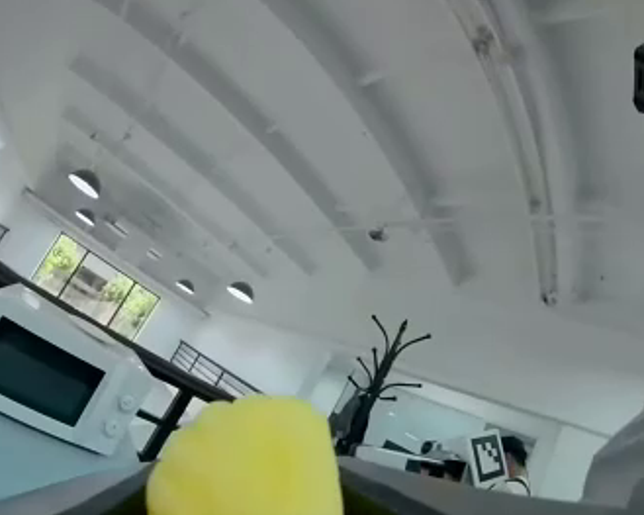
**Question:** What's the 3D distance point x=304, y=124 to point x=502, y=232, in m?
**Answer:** 2.431 m.

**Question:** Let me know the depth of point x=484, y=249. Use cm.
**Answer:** 356.3 cm.

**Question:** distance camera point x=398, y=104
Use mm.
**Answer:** 2667 mm.

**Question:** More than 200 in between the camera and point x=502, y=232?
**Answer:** Nope.

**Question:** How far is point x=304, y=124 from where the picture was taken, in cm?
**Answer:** 336.9 cm.

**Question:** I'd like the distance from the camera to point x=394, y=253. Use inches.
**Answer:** 179.8 in.

